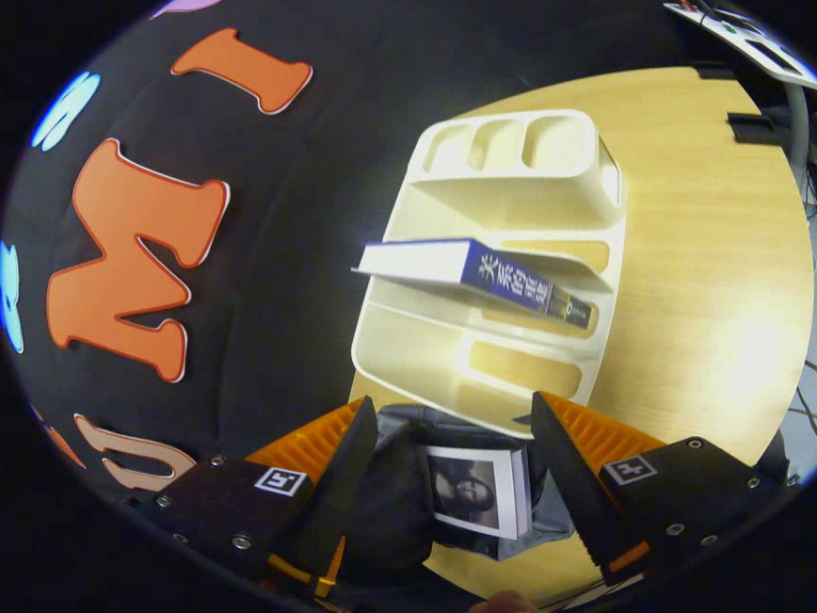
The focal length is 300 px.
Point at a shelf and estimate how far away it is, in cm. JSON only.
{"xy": [494, 330], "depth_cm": 41.6}
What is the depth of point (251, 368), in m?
0.476
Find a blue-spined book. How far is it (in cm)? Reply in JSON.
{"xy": [485, 275], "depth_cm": 19.5}
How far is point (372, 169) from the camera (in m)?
0.629
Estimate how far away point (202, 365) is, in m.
0.394
